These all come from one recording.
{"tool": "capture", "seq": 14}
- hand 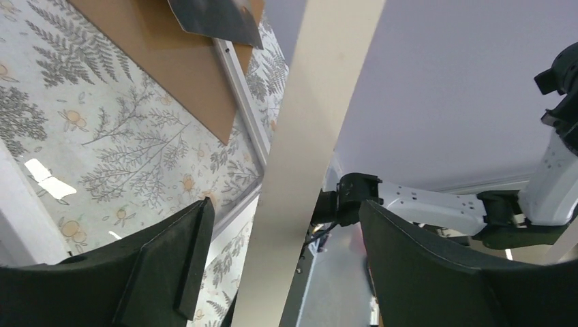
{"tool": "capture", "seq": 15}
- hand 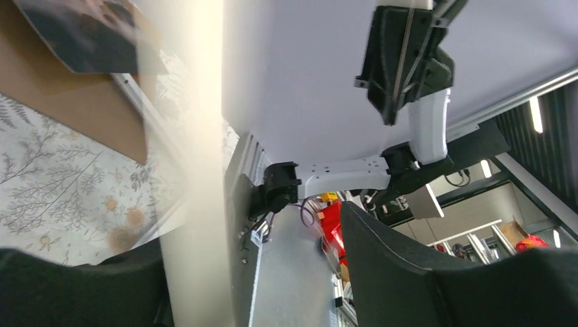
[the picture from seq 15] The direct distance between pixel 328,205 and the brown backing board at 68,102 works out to 0.98 m.
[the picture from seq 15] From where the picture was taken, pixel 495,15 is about 0.72 m away.
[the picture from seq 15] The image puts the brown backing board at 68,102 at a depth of 0.39 m.
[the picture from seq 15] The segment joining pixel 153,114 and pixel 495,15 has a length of 0.83 m.
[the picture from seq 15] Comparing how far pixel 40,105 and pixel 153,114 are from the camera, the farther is pixel 153,114.
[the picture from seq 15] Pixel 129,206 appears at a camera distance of 0.41 m.
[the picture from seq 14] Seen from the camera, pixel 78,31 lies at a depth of 0.27 m.
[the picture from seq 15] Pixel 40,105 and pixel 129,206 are 0.16 m apart.
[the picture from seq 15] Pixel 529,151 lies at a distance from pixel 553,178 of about 0.45 m.
